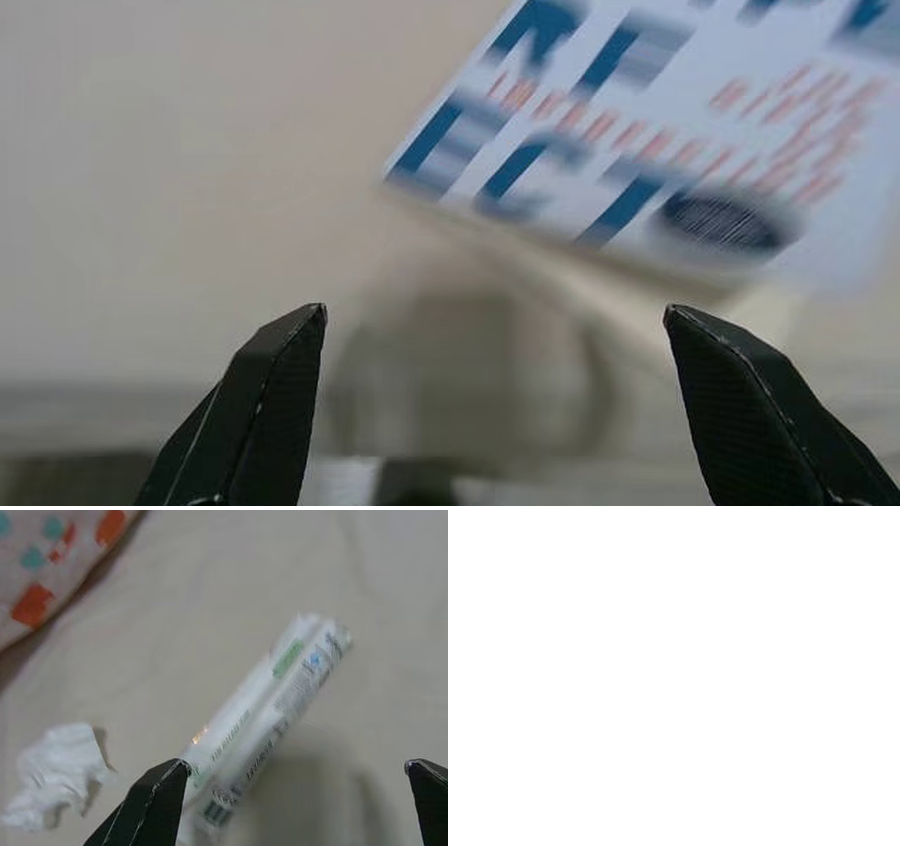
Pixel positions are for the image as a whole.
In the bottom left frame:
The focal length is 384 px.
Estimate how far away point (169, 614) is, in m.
0.251
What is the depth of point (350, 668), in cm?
21.7
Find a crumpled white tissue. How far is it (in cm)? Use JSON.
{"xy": [52, 773], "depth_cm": 21.7}
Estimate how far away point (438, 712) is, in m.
0.198
